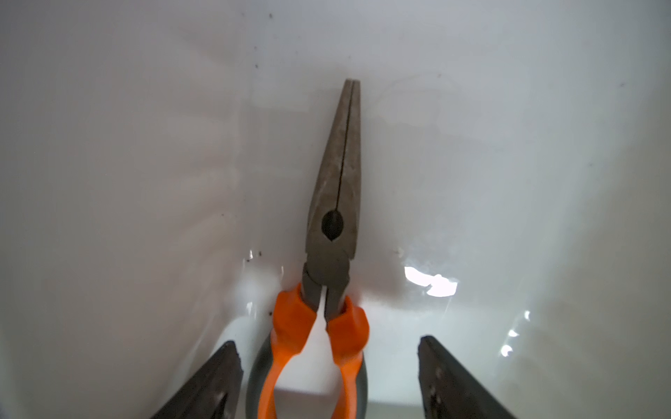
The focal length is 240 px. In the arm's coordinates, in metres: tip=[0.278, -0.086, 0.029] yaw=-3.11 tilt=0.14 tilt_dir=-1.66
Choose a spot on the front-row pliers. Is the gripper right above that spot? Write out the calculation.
Front-row pliers: at (336, 198)
Going straight down, the gripper lands at: (329, 347)
Offset right in the picture ≈ 0.003 m
Offset up in the picture ≈ 0.058 m
Picture right, in the arm's axes = (cos(yaw), sin(yaw)) = (cos(-3.11), sin(-3.11)) = (-1.000, -0.032)
Picture up, in the arm's axes = (-sin(yaw), cos(yaw)) = (0.032, -1.000)
Move = offset right × picture right + offset up × picture up = 0.003 × (-1.000, -0.032) + 0.058 × (0.032, -1.000) = (-0.001, -0.058) m
Goal = tip + move = (0.278, -0.086) + (-0.001, -0.058) = (0.277, -0.144) m
Length of the move = √((-0.001)² + (-0.058)²) = 0.058 m
Lined up (within 0.02 m)? 0.058 ≥ 0.02, so no
